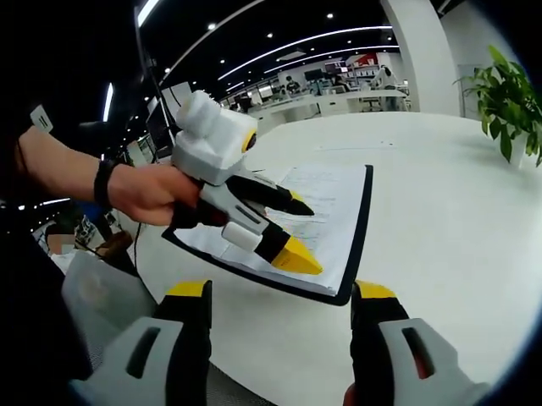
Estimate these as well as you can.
viewer distance to the surface at (x=269, y=306)	7 in
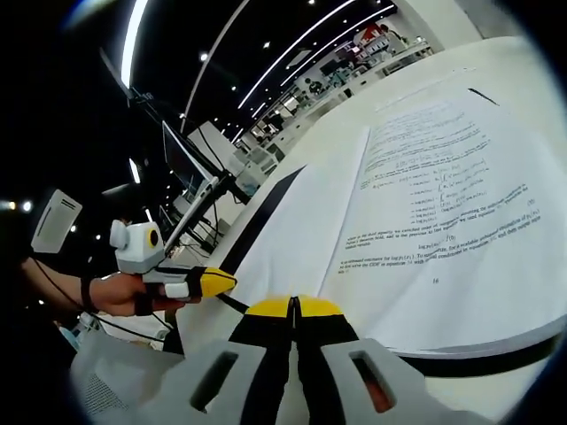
viewer distance to the surface at (x=352, y=180)	8 in
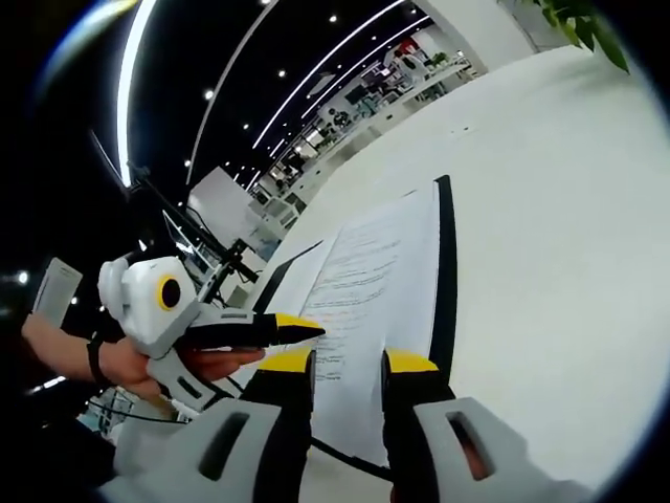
viewer distance to the surface at (x=468, y=171)	9 in
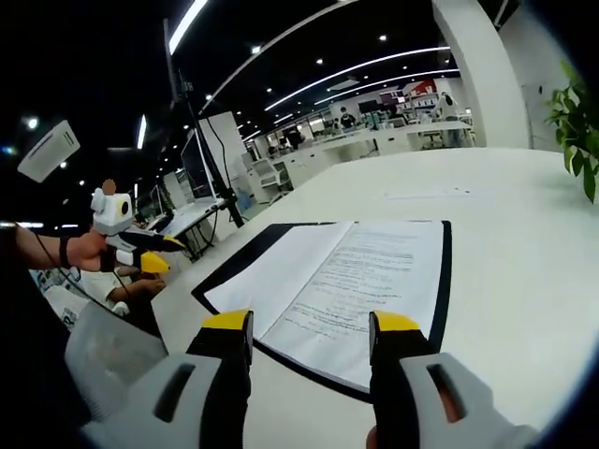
viewer distance to the surface at (x=240, y=251)	20 in
